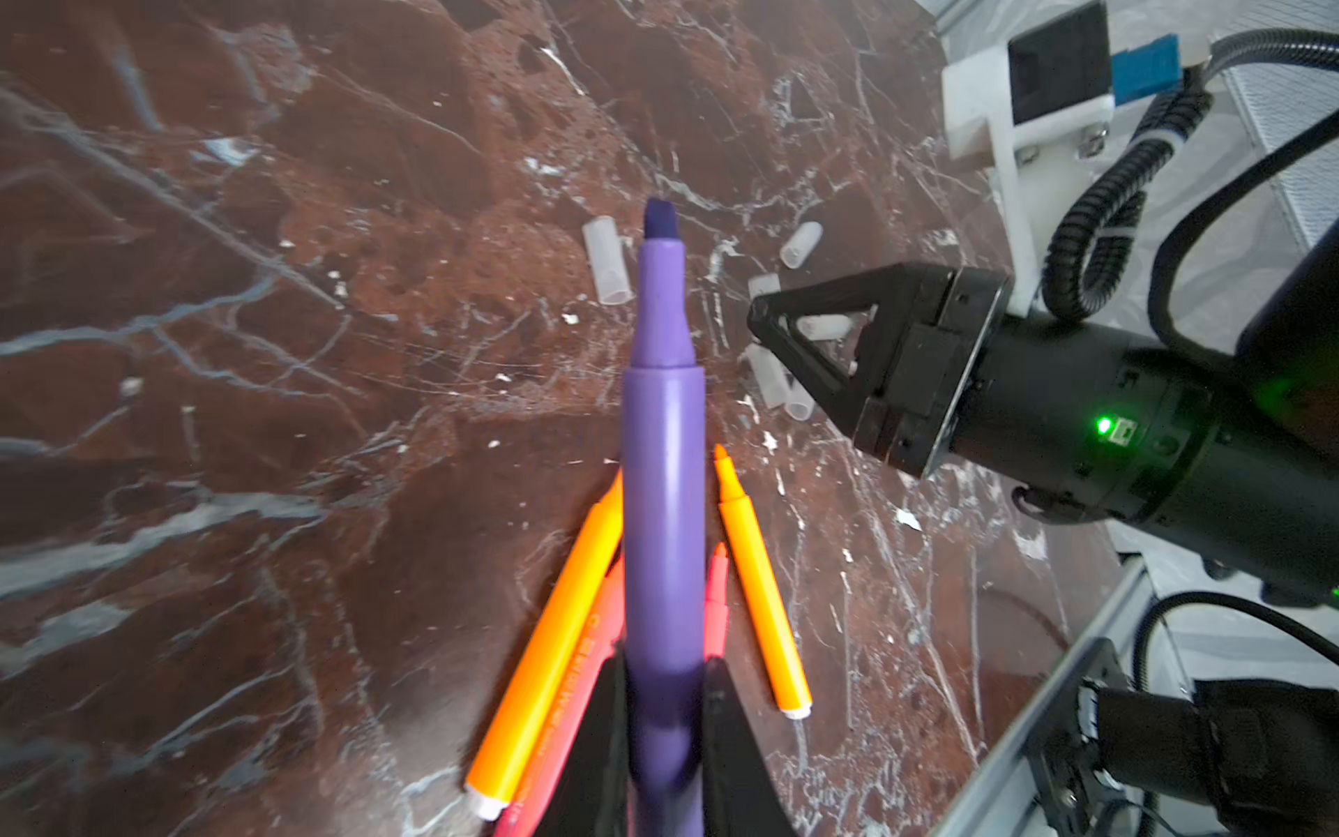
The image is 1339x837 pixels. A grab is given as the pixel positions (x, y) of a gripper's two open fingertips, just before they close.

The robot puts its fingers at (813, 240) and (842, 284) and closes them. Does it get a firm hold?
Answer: No

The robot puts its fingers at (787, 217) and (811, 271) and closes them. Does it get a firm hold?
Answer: Yes

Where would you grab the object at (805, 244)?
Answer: [[781, 222], [813, 266]]

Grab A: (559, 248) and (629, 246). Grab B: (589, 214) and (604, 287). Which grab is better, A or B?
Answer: A

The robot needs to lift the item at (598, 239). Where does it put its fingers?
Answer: [[568, 267], [630, 259]]

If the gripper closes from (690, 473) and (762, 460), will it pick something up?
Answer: No

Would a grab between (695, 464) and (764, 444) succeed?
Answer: No

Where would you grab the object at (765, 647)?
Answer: [[727, 651], [799, 613]]

